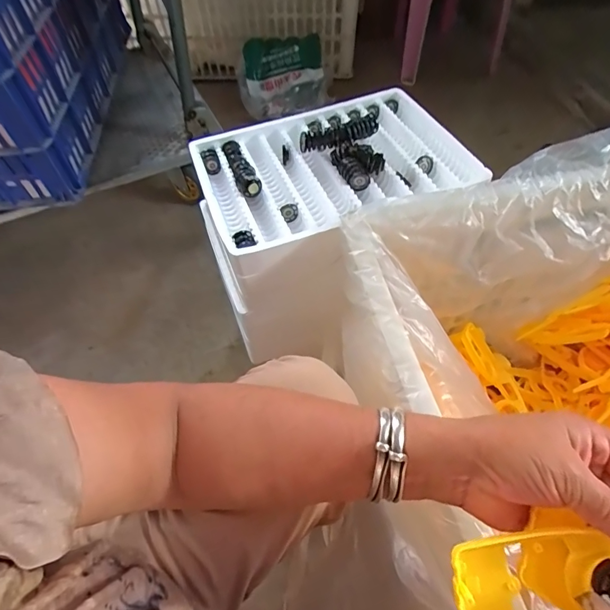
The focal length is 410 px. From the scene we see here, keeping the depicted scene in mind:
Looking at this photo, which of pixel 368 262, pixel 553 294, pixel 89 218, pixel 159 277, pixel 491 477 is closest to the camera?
pixel 491 477

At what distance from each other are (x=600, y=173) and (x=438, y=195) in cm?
19.9

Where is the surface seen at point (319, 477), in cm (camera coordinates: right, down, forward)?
(0.9, 10.8, 25.2)

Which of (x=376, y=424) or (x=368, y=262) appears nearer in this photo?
(x=376, y=424)

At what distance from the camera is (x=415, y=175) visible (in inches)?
21.42

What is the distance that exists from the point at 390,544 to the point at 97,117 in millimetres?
1149

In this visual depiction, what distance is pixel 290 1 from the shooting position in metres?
1.131

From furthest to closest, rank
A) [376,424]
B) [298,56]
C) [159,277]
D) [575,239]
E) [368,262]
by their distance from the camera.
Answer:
[298,56] → [159,277] → [575,239] → [368,262] → [376,424]

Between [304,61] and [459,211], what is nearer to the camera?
[459,211]

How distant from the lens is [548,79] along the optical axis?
1.121 m

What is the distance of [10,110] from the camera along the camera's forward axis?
0.684 meters

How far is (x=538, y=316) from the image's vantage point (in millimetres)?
702

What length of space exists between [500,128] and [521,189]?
0.884 m

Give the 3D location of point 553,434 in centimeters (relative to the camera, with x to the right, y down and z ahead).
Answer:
(13.3, 7.0, 21.8)

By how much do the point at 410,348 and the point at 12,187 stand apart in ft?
2.760

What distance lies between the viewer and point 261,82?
49.14 inches

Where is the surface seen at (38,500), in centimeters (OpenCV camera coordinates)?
(-12.2, 8.9, 18.5)

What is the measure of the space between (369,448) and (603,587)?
133 millimetres

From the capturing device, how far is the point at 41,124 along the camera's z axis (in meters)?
0.727

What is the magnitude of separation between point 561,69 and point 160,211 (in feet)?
3.809

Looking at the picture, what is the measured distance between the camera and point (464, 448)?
0.225 m

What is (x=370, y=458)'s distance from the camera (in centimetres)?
24.5
